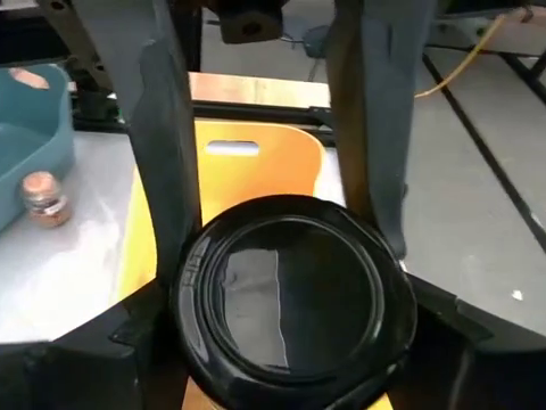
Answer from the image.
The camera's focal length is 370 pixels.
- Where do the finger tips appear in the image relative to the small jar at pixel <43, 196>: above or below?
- Below.
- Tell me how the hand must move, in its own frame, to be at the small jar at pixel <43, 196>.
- Left 0.23 m, down 0.07 m and forward 0.27 m.
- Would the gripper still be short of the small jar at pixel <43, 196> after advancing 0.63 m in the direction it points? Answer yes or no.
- No.
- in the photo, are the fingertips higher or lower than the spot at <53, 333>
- Higher.
